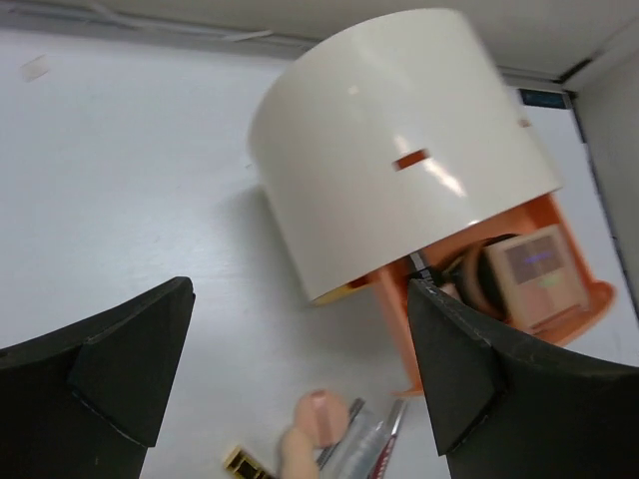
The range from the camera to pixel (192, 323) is 421 mm.
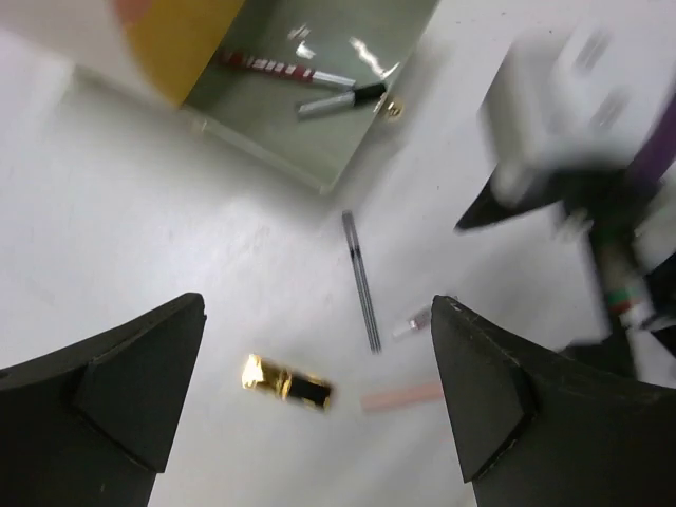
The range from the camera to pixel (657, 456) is 51 mm.
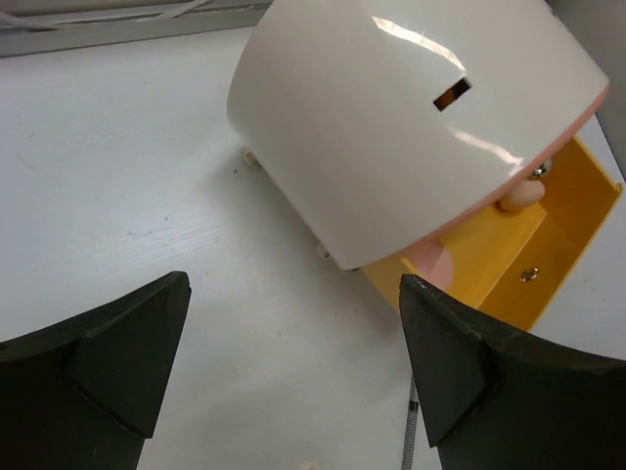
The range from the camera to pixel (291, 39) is 226 mm.
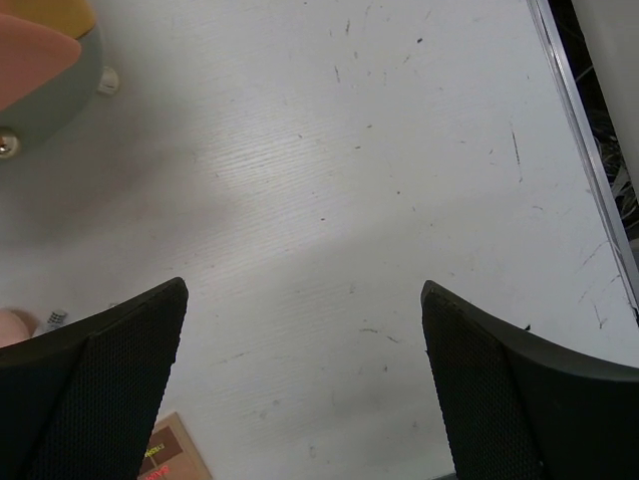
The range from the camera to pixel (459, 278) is 347 mm.
